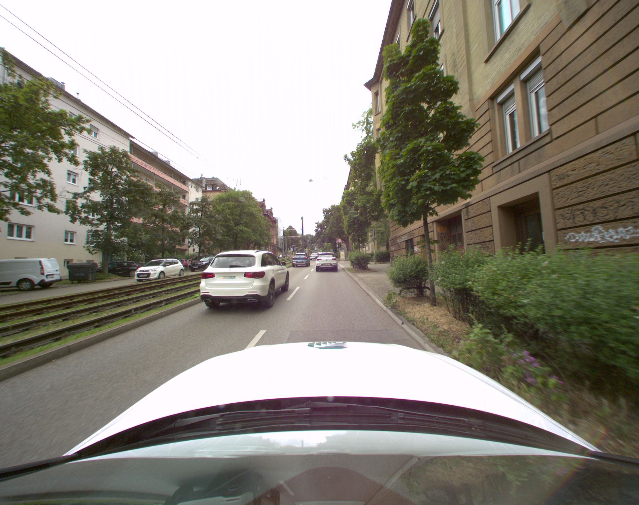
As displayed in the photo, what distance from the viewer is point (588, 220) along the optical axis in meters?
4.62

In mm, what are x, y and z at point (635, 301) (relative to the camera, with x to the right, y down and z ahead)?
(1873, 298, 1435)

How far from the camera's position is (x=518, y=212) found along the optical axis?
6862 mm

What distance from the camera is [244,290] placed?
5.52 metres

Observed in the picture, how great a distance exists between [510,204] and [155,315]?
9803mm

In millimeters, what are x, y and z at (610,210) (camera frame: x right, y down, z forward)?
(5121, -716, 4279)

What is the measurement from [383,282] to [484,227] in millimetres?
4197

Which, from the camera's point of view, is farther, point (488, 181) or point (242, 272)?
point (488, 181)

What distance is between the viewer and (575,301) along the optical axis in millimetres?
1766

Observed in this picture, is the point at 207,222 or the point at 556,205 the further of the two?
the point at 207,222

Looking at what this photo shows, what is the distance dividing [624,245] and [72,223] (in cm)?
3014

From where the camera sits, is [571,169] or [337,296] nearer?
[571,169]

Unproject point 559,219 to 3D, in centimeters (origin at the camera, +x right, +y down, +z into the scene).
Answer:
(513, -68, 520)

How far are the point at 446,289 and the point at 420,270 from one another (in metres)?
1.35

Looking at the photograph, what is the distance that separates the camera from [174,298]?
7.89 meters

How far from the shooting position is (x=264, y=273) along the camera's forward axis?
6191 millimetres

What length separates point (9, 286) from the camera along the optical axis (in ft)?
44.1

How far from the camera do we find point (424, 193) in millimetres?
4508

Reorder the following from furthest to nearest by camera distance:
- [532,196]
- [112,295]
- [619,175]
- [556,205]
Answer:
1. [112,295]
2. [532,196]
3. [556,205]
4. [619,175]

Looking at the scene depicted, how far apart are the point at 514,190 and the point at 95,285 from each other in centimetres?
2171

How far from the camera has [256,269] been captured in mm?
5924

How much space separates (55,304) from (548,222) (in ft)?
44.6

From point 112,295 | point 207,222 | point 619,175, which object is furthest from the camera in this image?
point 207,222
